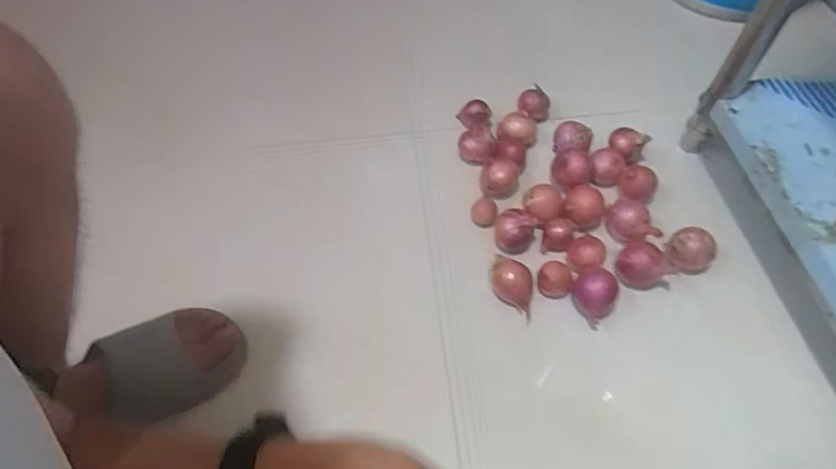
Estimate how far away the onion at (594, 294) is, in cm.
59.8
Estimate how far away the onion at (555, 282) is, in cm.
60.7
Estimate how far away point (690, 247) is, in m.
0.601
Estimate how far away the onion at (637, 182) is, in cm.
68.1
